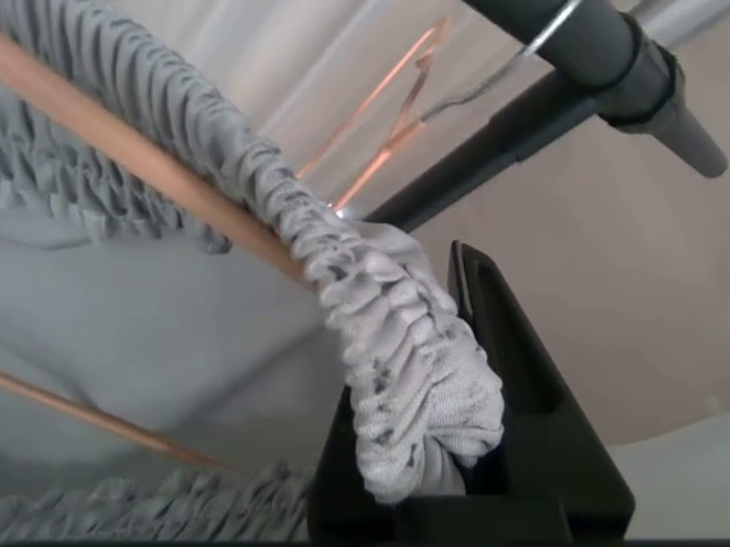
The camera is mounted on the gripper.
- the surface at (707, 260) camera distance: 95.9 cm.
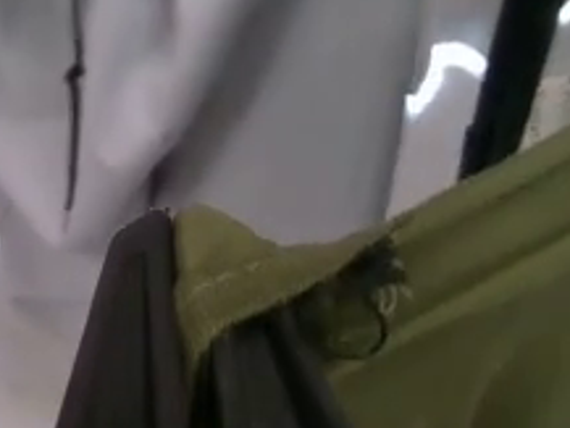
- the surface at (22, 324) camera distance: 121.8 cm.
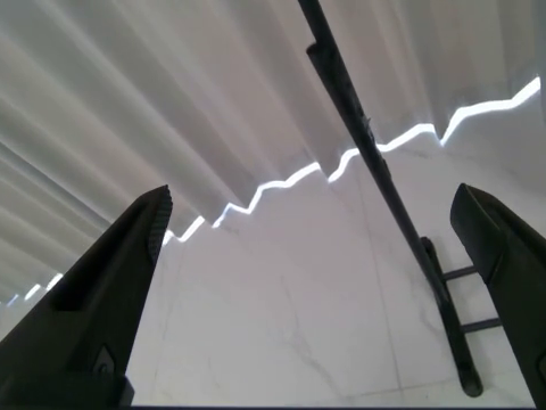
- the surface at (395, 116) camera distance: 122.6 cm.
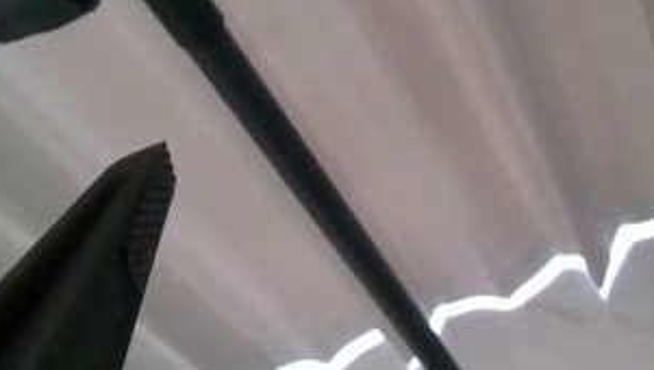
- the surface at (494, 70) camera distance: 105.3 cm.
